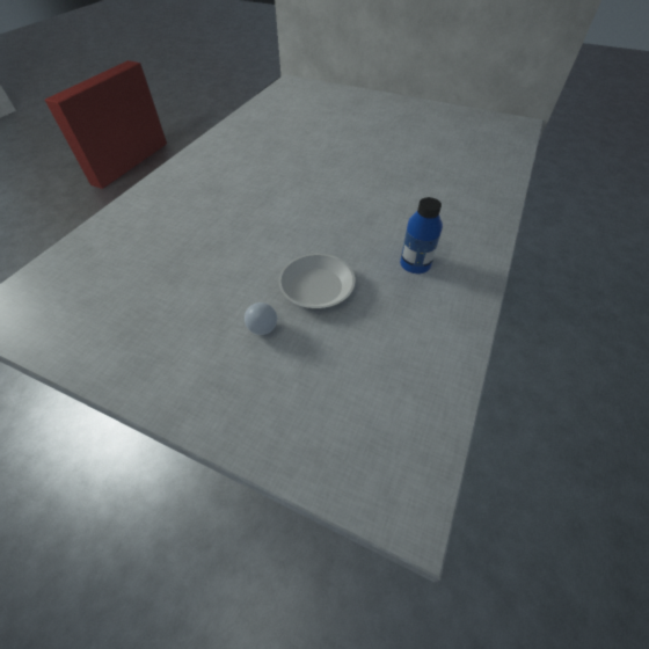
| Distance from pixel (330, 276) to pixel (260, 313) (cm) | 14.4 |
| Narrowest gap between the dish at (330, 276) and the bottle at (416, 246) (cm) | 8.3 |
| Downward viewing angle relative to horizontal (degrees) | 52 |
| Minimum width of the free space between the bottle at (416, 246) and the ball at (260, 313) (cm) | 21.6 |
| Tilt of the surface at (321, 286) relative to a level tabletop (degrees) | 0 |
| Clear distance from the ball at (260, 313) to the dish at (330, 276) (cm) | 2.9 |
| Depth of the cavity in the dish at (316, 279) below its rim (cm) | 1.4 |
